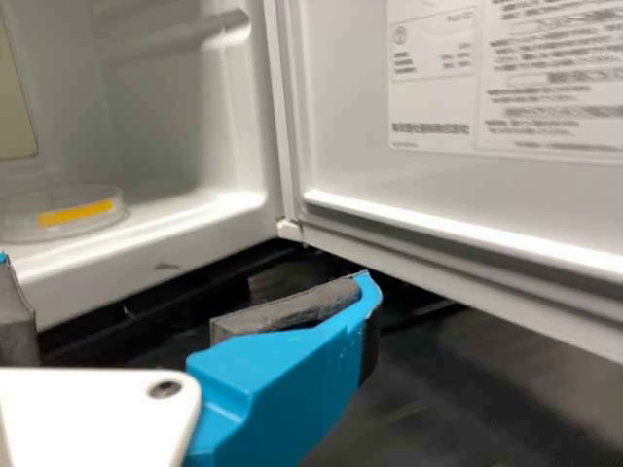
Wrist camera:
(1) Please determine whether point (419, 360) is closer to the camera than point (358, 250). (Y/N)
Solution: Y
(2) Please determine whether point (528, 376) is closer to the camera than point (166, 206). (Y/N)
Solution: Y
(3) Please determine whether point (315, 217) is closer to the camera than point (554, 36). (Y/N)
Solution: N
